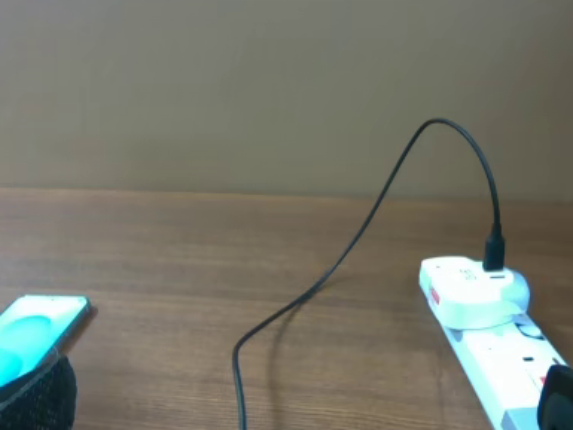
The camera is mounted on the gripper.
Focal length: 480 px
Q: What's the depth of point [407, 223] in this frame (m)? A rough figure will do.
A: 0.57 metres
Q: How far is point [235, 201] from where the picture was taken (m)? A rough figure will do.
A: 0.63 metres
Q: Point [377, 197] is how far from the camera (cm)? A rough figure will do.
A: 64 centimetres
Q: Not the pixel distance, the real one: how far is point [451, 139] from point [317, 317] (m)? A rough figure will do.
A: 0.32 metres
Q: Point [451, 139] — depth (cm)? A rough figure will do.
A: 60 centimetres
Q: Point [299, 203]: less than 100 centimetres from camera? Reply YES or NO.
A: YES
